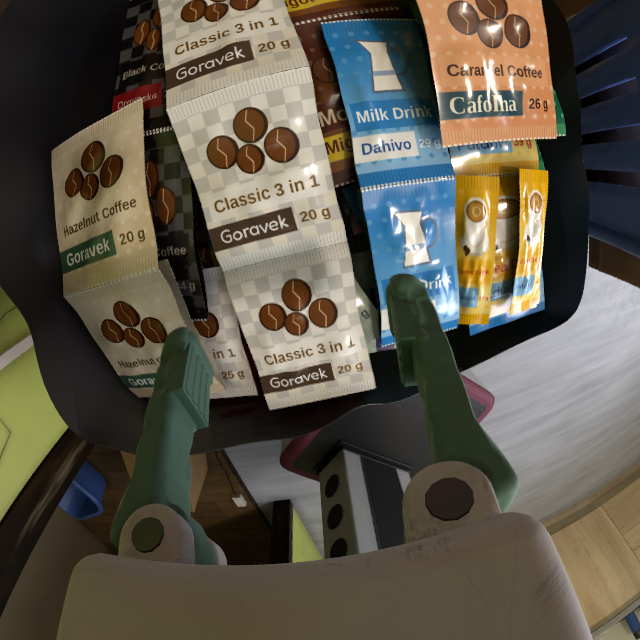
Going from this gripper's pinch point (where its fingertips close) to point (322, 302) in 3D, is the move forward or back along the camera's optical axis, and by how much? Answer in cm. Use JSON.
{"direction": "forward", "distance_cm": 5.3}

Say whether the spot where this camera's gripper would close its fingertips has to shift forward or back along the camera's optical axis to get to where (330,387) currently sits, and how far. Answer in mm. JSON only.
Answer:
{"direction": "forward", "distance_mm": 76}

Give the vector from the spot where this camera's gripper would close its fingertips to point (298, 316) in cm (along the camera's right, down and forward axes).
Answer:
(-0.1, -0.7, 5.4)

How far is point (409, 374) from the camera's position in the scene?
104 millimetres

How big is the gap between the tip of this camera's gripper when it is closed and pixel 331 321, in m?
0.060

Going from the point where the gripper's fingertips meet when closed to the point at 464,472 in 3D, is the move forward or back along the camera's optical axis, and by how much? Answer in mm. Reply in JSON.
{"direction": "back", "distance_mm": 82}

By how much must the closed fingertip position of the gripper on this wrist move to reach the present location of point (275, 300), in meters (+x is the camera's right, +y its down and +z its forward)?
(-0.015, -0.016, 0.050)

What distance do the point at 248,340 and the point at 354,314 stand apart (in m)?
0.068

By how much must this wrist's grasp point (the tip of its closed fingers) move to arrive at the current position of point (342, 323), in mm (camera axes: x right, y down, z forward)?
(25, -3, 58)

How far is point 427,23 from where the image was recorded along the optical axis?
9.7 cm

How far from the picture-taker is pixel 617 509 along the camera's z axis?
1131mm

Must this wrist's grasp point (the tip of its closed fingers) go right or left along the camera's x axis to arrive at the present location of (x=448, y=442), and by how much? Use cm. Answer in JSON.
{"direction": "right", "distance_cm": 4.0}

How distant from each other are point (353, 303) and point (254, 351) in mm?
69

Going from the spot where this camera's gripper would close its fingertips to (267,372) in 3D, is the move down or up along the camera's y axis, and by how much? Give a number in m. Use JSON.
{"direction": "down", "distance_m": 0.030}

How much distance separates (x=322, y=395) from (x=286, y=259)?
0.310 ft

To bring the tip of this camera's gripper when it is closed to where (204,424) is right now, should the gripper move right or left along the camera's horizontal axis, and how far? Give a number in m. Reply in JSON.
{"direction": "left", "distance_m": 0.032}

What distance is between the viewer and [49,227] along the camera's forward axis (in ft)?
0.519

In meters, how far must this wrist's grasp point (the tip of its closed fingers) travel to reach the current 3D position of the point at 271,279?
0.059

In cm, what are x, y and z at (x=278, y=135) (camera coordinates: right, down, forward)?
(-2.1, -9.2, 14.1)

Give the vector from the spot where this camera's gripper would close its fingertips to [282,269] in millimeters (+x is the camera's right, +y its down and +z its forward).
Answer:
(-10, -34, 48)
